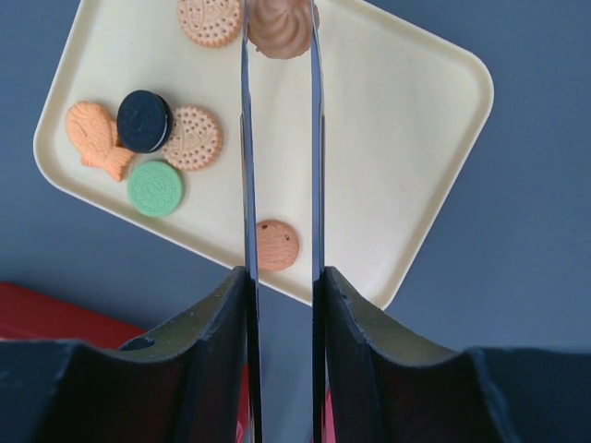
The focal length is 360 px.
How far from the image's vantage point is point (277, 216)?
289 millimetres

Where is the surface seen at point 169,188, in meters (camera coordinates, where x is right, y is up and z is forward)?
(-0.098, 0.028, 0.281)

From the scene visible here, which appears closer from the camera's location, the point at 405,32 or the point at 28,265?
the point at 405,32

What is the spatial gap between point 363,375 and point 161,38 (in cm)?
29.1

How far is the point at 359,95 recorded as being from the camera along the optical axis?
0.898ft

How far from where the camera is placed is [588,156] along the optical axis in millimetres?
276

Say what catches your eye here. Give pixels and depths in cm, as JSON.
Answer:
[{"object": "brown cookie", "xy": [282, 32], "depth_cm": 16.9}, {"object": "tray", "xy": [398, 137], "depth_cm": 27.7}]

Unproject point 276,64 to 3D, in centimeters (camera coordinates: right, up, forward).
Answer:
(-1.4, 12.1, 27.2)

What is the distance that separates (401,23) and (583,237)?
220 mm

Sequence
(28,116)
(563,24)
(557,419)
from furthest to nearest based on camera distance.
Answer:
1. (28,116)
2. (563,24)
3. (557,419)

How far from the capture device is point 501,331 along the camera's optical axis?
29.8cm

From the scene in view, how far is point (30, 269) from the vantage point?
303 millimetres

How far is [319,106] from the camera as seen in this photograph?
0.901 feet

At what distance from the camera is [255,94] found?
27.6cm

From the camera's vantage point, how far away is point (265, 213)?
289mm

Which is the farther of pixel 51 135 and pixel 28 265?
pixel 28 265

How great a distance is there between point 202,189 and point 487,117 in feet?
0.732

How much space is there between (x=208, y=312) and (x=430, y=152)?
237mm
